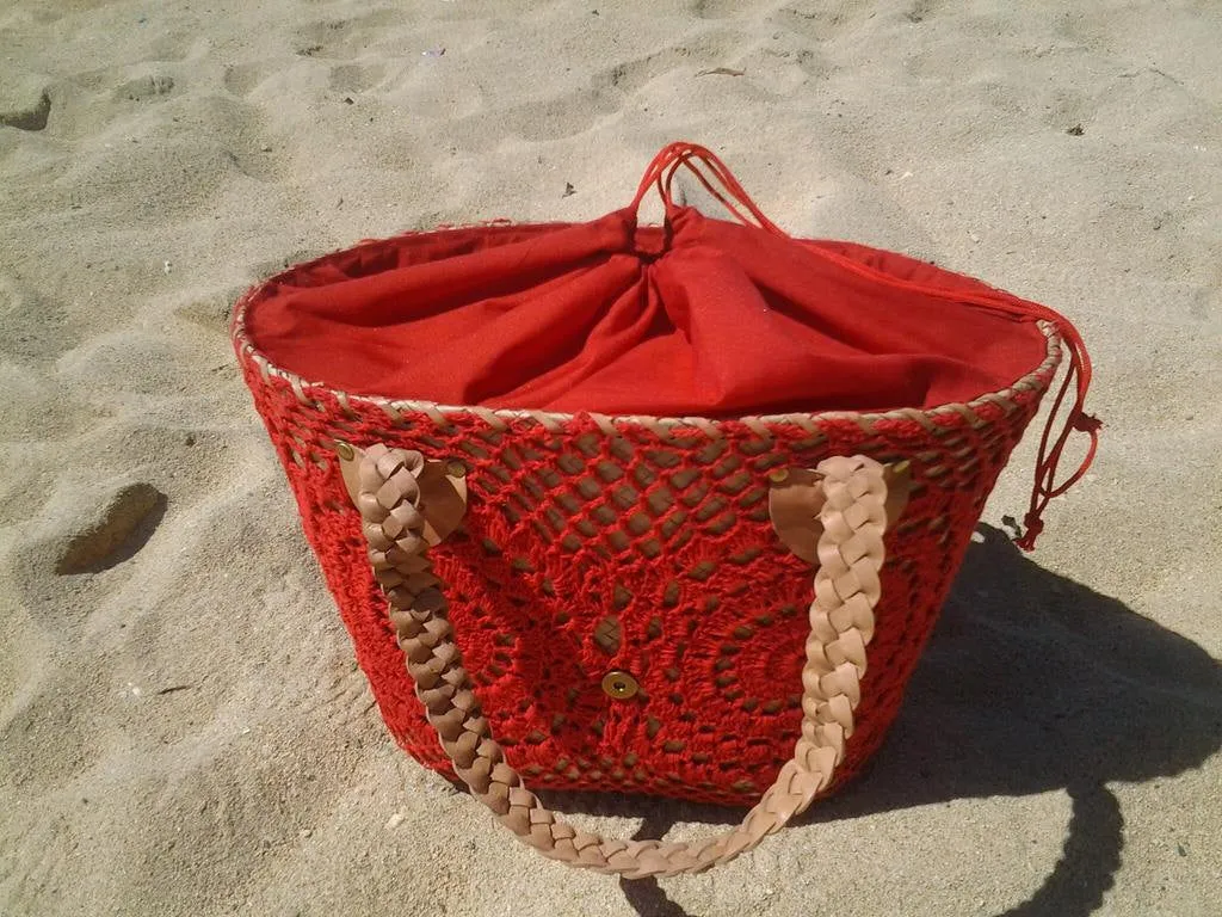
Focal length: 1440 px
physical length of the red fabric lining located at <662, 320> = 47.6 centimetres
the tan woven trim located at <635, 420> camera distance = 71.0 centimetres
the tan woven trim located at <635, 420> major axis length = 39.1 centimetres
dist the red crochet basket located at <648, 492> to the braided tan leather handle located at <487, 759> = 16.8 centimetres
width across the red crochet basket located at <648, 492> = 42.3 centimetres
